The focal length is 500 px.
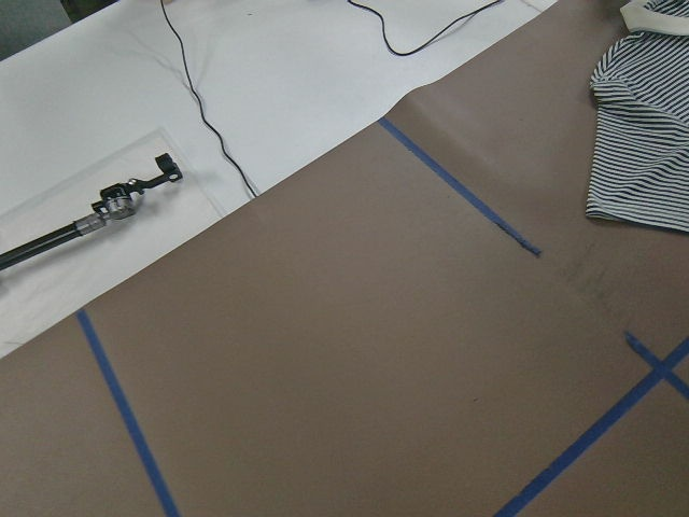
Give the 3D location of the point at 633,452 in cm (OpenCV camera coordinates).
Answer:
(23.6, 15.7, 40.8)

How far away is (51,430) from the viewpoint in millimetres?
473

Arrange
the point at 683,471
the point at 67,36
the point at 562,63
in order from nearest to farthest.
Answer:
the point at 683,471 → the point at 562,63 → the point at 67,36

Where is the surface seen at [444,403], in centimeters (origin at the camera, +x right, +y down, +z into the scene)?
(8.8, 12.6, 44.5)

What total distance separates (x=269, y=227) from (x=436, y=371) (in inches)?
9.42

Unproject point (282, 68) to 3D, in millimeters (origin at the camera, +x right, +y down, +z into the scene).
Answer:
(-105, -324, 841)

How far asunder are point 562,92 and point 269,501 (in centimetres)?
55.5

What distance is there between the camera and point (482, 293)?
492mm

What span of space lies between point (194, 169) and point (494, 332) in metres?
0.504

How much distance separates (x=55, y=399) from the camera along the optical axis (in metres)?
0.488

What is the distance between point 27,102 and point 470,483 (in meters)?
0.924

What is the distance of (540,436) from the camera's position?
42.2 cm

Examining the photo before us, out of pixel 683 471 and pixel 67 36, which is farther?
pixel 67 36

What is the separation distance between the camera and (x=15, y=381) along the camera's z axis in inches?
19.76

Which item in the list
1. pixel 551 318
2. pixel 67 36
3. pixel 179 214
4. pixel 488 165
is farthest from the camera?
pixel 67 36

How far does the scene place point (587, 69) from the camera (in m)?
0.620

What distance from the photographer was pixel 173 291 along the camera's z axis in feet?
1.748

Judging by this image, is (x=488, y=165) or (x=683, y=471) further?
(x=488, y=165)

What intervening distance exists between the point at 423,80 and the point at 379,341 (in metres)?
0.487

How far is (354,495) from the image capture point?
0.417 metres

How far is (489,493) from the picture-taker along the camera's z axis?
15.99 inches

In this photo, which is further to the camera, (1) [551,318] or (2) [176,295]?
(2) [176,295]

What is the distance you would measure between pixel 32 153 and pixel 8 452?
52.4cm
